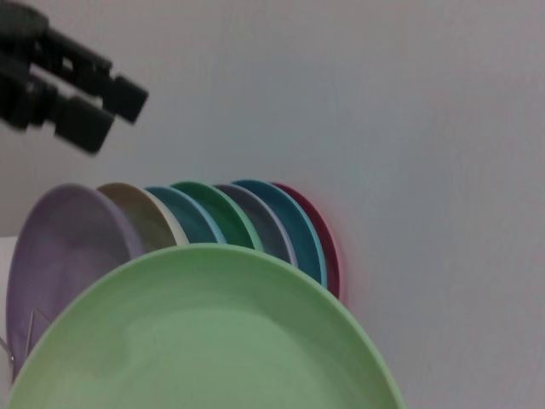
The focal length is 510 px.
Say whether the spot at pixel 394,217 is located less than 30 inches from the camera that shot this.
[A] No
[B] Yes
[B]
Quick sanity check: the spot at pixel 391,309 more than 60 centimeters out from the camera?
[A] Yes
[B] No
[B]
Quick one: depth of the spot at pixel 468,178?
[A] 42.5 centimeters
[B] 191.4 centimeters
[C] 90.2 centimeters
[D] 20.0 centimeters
[A]
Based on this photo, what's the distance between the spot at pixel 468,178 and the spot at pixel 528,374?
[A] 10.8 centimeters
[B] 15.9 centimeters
[B]
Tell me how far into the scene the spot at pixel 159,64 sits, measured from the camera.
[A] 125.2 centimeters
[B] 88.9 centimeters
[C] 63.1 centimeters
[C]
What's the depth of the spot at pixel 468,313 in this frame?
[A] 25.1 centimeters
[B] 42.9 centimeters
[B]
